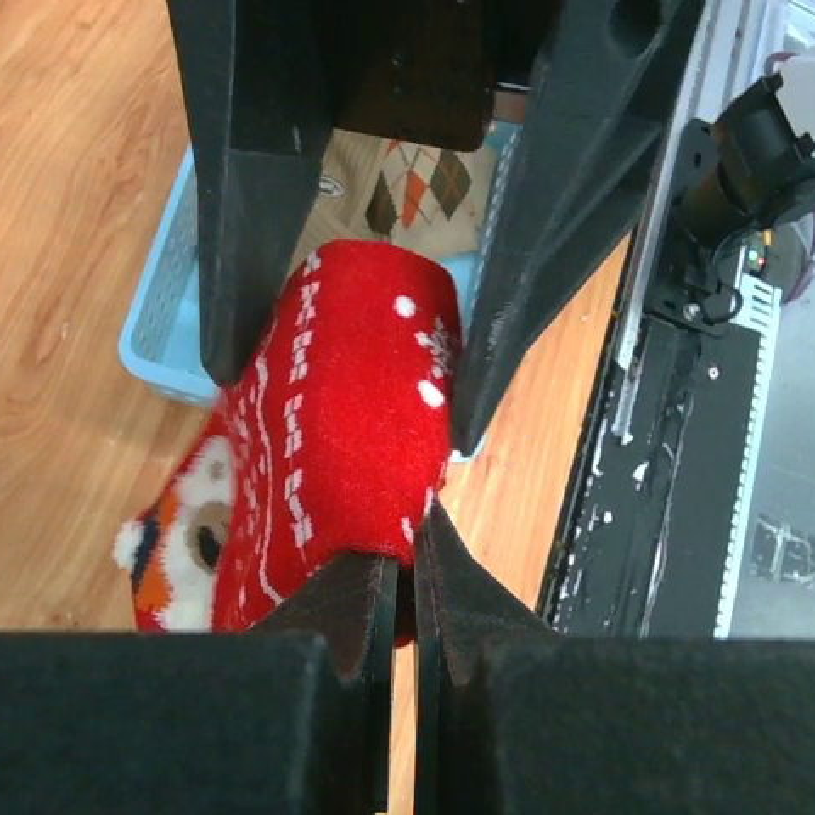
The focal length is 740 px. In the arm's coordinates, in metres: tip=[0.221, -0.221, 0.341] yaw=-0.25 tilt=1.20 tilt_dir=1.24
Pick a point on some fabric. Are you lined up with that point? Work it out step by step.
Fabric: pixel (345, 427)
Spot straight below the gripper: (411, 506)
Offset right in the picture ≈ -0.017 m
Offset up in the picture ≈ 0.006 m
Picture right, in the arm's axes = (cos(yaw), sin(yaw)) = (cos(-0.25), sin(-0.25)) = (0.969, -0.247)
Picture up, in the arm's axes = (-sin(yaw), cos(yaw)) = (0.247, 0.969)
Move = offset right × picture right + offset up × picture up = -0.017 × (0.969, -0.247) + 0.006 × (0.247, 0.969) = (-0.015, 0.010) m
New position = tip + move = (0.221, -0.221) + (-0.015, 0.010) = (0.206, -0.211) m
Distance to move = √((-0.015)² + 0.010²) = 0.018 m
Lined up (within 0.02 m)? 0.018 < 0.02, so yes
